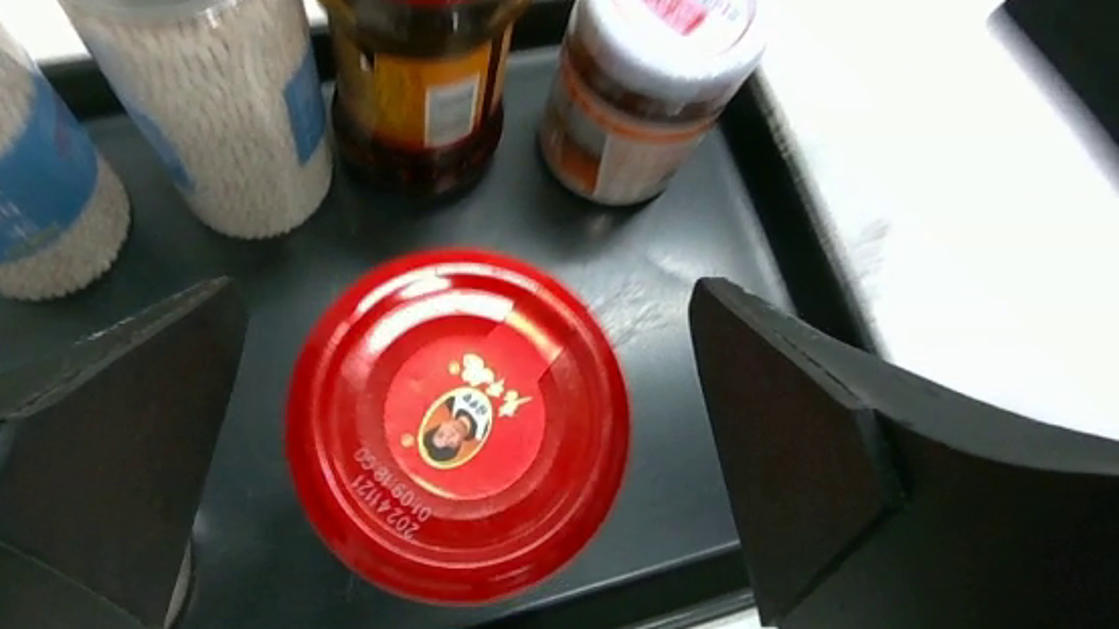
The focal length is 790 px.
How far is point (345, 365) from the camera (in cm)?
14.8
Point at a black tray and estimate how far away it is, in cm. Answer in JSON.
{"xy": [276, 613], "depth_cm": 25.0}
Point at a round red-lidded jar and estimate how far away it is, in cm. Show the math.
Location: (456, 431)
Edges: (457, 251), (457, 603)
Size in the image = 603 − 251 = 352 px
Physical size ≈ 6.5 cm
Distance = focal length × physical size ÷ size in the image = 790 × 6.5 ÷ 352 = 14.6 cm
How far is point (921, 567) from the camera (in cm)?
6.9
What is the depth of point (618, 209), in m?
0.320
